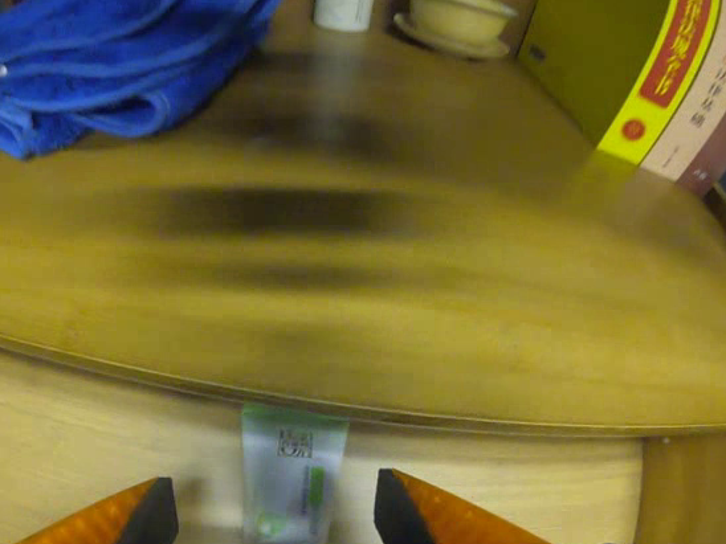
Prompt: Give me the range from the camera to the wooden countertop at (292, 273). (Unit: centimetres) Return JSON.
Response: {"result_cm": 12.9}

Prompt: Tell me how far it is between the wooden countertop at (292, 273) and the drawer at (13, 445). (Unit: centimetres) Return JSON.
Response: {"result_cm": 21.4}

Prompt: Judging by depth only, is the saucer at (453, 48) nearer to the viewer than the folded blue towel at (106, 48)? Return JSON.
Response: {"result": false}

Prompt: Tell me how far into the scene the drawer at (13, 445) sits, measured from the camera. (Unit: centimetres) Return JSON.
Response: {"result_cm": 17.0}

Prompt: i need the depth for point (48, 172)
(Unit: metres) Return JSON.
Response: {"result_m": 0.138}

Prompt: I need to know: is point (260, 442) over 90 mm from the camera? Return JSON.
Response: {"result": true}

